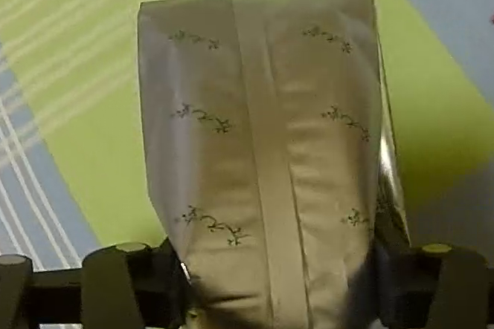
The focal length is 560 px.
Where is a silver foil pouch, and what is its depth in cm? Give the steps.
Pixel: (259, 80)
Edge pixels: (149, 186), (378, 170)
Span in the image = √((378 − 149)² + (186 − 170)²) = 230 px
Real span ≈ 5.1 cm
Depth = focal length × real span / span in the image = 560 × 5.1 / 230 = 12.4 cm
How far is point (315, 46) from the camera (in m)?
0.120
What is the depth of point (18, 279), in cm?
8.2
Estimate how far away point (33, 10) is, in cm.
21.3
